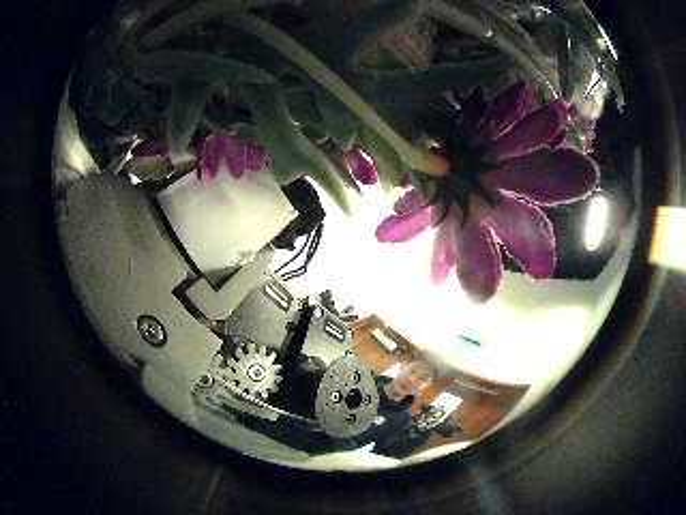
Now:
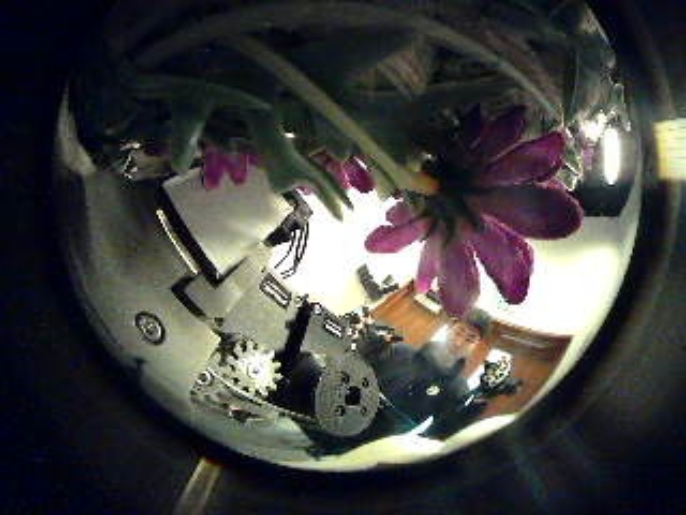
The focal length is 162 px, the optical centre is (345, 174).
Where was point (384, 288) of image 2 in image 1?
[346, 316]
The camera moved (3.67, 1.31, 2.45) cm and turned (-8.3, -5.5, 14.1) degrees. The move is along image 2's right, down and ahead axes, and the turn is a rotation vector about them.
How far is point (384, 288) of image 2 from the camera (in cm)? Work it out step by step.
In image 1: (346, 316)
Lens distortion: too large to triangulate
Depth ≈ 110.2 cm
